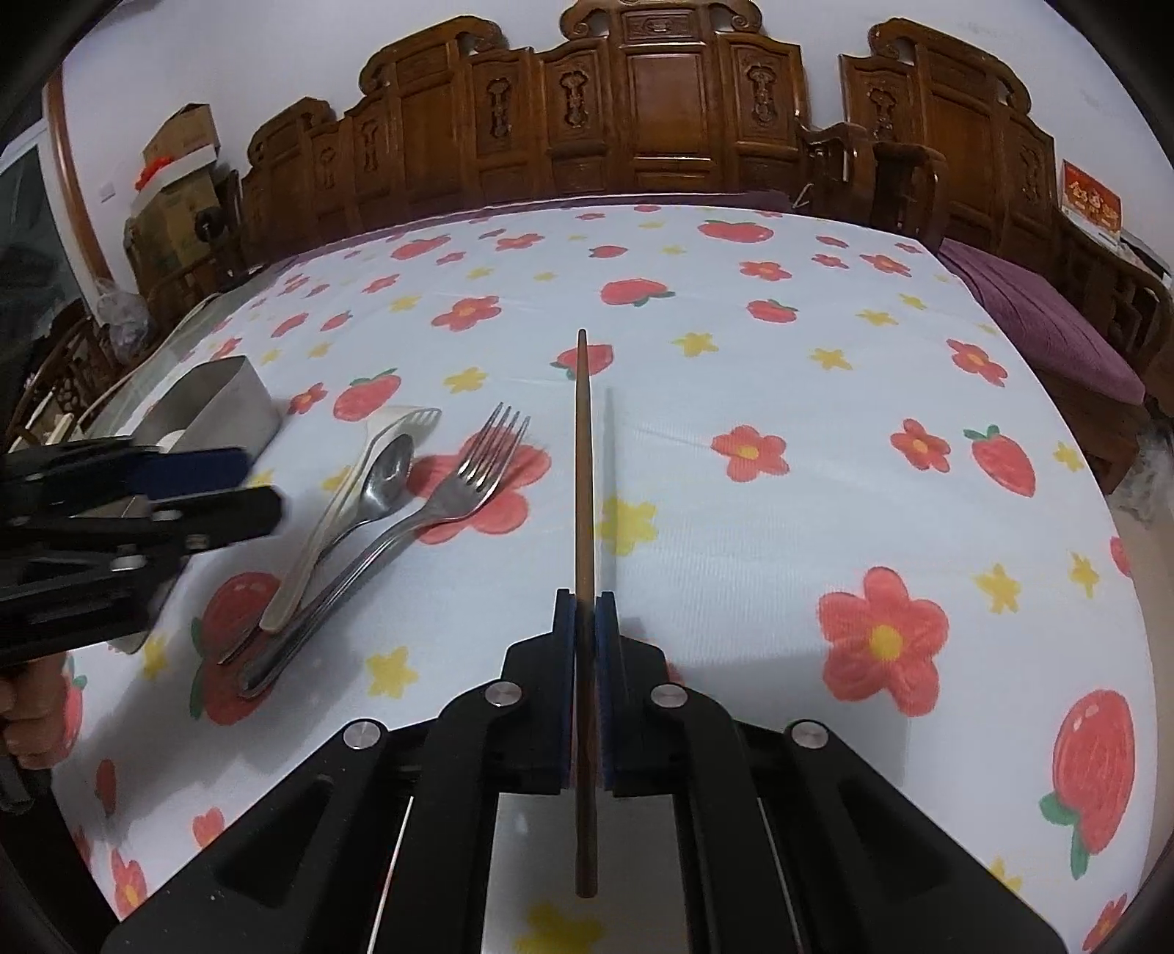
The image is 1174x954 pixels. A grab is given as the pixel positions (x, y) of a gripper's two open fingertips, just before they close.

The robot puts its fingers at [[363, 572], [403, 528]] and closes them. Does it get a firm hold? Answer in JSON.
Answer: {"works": false, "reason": "slips"}

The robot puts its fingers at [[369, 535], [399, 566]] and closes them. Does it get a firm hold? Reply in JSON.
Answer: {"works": true}

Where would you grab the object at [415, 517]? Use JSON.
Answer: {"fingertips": [[376, 531], [386, 574]]}

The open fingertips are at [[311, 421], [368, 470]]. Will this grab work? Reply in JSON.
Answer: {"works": false, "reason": "finger_hits_object"}

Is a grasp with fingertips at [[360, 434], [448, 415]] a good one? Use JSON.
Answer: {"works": true}

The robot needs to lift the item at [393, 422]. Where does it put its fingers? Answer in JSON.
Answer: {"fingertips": [[353, 450], [427, 488]]}

